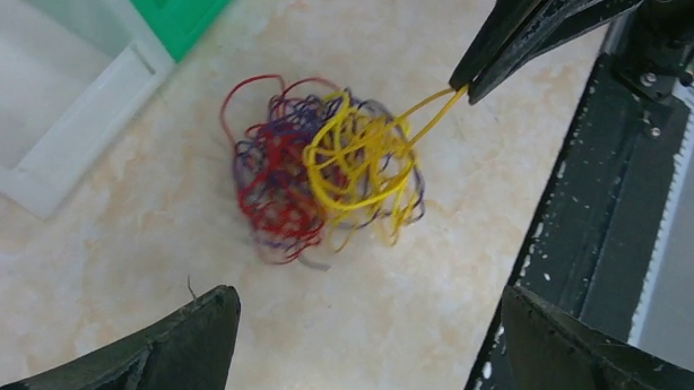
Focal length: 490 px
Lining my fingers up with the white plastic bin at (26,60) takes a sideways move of 21.2cm left.
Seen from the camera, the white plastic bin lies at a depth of 29.8cm.
